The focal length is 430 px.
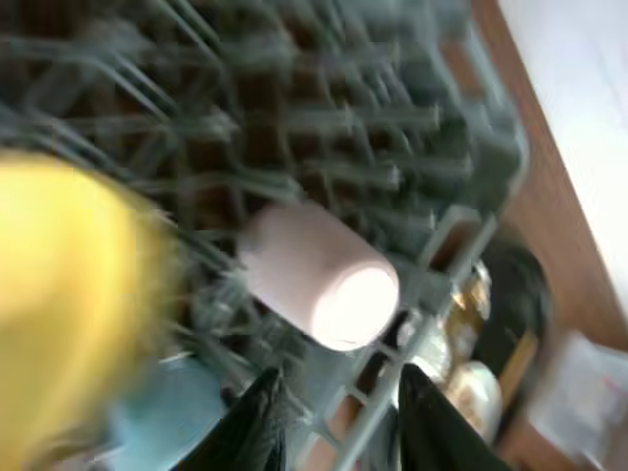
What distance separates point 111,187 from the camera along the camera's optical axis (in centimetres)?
25.1

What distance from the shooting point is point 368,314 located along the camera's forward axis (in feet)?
0.727

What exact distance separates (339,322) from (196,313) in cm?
12.4

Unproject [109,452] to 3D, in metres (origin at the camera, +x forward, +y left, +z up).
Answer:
(0.212, 0.099, -0.105)

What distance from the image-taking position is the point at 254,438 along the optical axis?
66 mm

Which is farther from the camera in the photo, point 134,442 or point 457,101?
point 457,101

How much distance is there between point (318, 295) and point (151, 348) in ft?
0.459

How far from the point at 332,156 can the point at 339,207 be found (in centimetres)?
4.4

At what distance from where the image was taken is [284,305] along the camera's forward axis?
230mm

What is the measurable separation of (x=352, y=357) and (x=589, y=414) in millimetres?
552

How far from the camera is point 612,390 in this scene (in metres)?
0.644

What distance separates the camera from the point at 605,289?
2.492 feet

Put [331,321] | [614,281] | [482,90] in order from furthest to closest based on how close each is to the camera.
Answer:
[614,281], [482,90], [331,321]

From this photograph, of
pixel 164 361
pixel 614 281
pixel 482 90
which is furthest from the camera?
pixel 614 281

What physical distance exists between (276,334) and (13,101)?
0.221 m

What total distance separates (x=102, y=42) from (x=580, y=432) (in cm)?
79.2

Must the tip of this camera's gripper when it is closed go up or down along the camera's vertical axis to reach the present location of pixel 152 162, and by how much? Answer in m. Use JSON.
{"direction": "up", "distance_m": 0.077}

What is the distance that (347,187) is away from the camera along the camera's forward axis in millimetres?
347

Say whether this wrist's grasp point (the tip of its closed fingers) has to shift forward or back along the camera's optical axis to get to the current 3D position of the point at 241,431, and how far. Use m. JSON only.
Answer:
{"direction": "back", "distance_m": 0.029}

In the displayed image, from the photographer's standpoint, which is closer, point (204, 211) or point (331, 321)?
point (331, 321)

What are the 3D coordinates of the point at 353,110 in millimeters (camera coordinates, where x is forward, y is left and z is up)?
(329, -32, 97)

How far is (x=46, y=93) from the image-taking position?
22.5cm

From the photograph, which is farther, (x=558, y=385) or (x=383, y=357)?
(x=558, y=385)

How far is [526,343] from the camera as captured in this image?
0.606 metres

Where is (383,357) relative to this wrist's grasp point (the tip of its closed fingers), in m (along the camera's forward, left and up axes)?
(0.227, -0.048, -0.060)

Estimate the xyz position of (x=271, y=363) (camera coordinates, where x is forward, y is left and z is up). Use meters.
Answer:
(0.342, 0.033, -0.102)

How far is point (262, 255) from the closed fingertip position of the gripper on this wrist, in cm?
15.7
